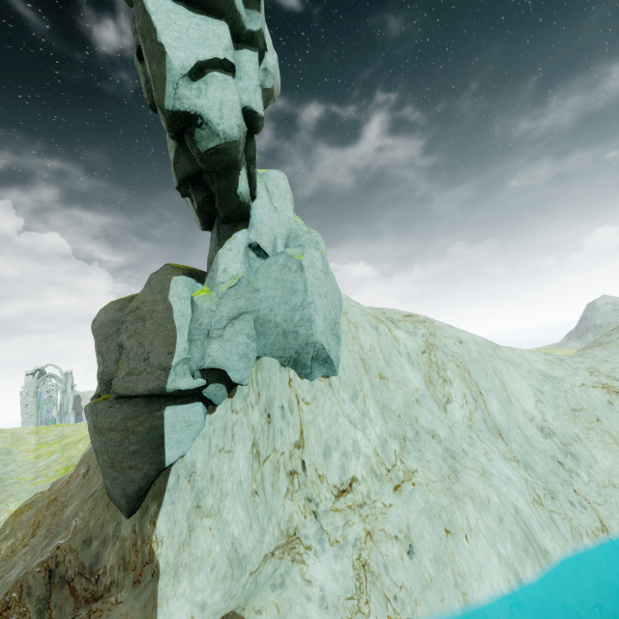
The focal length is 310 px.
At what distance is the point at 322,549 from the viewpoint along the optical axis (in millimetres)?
10930

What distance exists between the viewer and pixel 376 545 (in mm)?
10750

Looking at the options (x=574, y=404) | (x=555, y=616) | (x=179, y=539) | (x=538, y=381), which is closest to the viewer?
(x=555, y=616)

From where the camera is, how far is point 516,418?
48.3ft

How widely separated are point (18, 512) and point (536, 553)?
83.5ft

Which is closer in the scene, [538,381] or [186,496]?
[186,496]

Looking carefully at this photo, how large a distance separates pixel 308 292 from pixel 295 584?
10493 millimetres

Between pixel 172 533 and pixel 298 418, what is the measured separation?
700 centimetres

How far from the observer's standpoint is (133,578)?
1247 cm

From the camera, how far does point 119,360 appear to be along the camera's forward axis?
1538cm

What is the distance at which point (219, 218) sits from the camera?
15516mm

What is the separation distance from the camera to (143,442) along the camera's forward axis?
14.1 m

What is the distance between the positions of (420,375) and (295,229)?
10.2 meters

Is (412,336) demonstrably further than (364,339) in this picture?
Yes

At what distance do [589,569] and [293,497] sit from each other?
34.9ft

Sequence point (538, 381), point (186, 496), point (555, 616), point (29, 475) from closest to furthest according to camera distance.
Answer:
1. point (555, 616)
2. point (186, 496)
3. point (538, 381)
4. point (29, 475)

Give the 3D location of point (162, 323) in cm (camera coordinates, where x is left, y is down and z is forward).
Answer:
(702, 67, 1483)

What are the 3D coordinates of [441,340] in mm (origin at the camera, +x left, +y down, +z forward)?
(-7132, 1698, 16719)

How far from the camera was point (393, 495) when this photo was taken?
39.2ft

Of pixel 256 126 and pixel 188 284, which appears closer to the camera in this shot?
pixel 256 126

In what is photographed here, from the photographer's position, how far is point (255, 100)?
13.3 m

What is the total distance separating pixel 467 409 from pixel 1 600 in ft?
65.7

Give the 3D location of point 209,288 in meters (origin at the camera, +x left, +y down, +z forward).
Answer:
(4.84, -1.00, 14.95)
